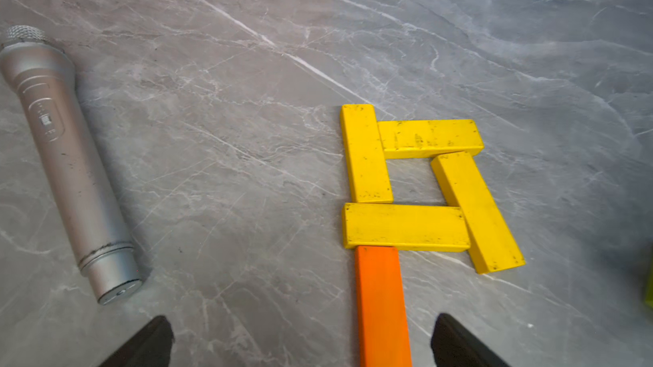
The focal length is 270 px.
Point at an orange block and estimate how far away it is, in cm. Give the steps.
Location: (383, 332)
Endpoints: (358, 334), (408, 329)
Size in the image = √((408 − 358)² + (334 − 329)²) = 50 px
Actual size ≈ 3.2 cm
Distance = focal length × actual size ÷ size in the image = 270 × 3.2 ÷ 50 = 17.3 cm
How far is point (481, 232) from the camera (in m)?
0.201
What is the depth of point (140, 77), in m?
0.266
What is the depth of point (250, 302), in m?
0.184
